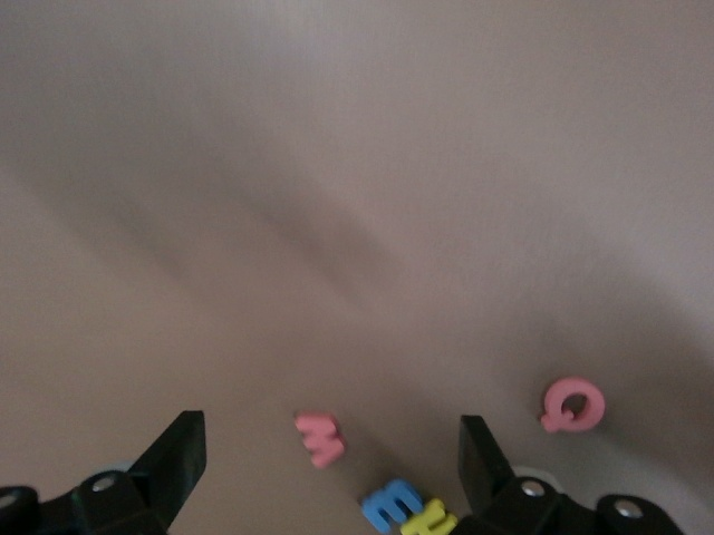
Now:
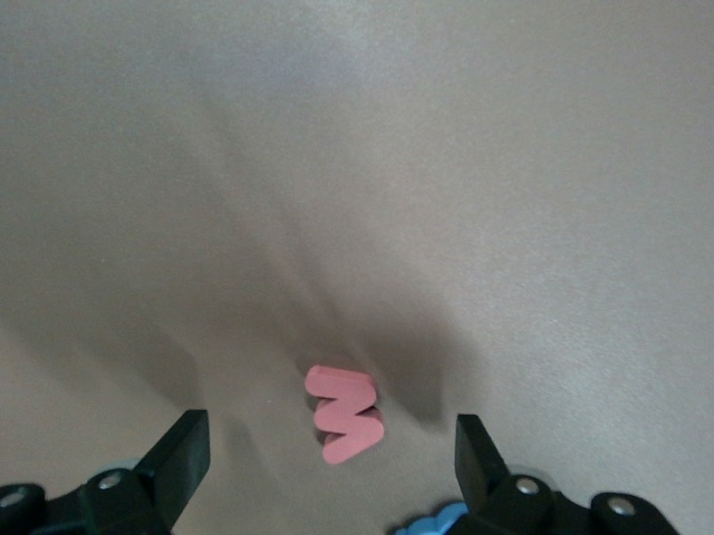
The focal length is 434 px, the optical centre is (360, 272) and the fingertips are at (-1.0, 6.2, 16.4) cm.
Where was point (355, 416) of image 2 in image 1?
[324, 441]
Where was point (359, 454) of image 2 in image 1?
[331, 460]
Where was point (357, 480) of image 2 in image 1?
[333, 475]
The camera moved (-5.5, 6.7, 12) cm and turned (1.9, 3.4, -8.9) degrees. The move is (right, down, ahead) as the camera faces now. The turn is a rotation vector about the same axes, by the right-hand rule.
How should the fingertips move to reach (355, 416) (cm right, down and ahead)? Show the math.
Same point in image 1: (324, 441)
Lens distortion: small
Without the rotation = (324, 441) rotated by (-1.9, -3.4, 8.9) degrees = (270, 449)
Shift in x = 270 - 355 = -85 px
Pixels from centre = 270 - 360 = -90 px
Depth = (focal length × move right - pixels from centre × move ahead) / shift = (434 × (-5.5) - (-90) × 12) / (-85) = (-2387 - (-1080)) / (-85) = -1307 / (-85) = 15.4 cm
Right of the camera = (x - centre x) × depth / focal length = (355 - 360) × 15.4 / 434 = -0.2 cm
Down from the camera = (y - centre y) × depth / focal length = (416 - 272) × 15.4 / 434 = 5.1 cm
From the fingertips = (right, down, depth) - fingertips = (-0.2, 5.1, 15.4) - (-1.0, 6.2, 16.4) = (0.8, -1.1, -1.0) cm
Between the fingers? maybe
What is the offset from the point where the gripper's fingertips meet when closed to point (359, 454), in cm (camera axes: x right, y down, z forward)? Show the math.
Same point in image 1: (331, 460)
Lens distortion: small
Without the rotation = (331, 460) rotated by (-1.9, -3.4, 8.9) degrees = (274, 470)
Shift in x = 274 - 359 = -85 px
Pixels from centre = 274 - 360 = -86 px
Depth = (focal length × move right - pixels from centre × move ahead) / shift = (434 × (-5.5) - (-86) × 12) / (-85) = (-2387 - (-1032)) / (-85) = -1355 / (-85) = 15.9 cm
Right of the camera = (x - centre x) × depth / focal length = (359 - 360) × 15.9 / 434 = 0.0 cm
Down from the camera = (y - centre y) × depth / focal length = (454 - 272) × 15.9 / 434 = 6.7 cm
From the fingertips = (right, down, depth) - fingertips = (0.0, 6.7, 15.9) - (-1.0, 6.2, 16.4) = (1.0, 0.5, -0.5) cm
Between the fingers? yes
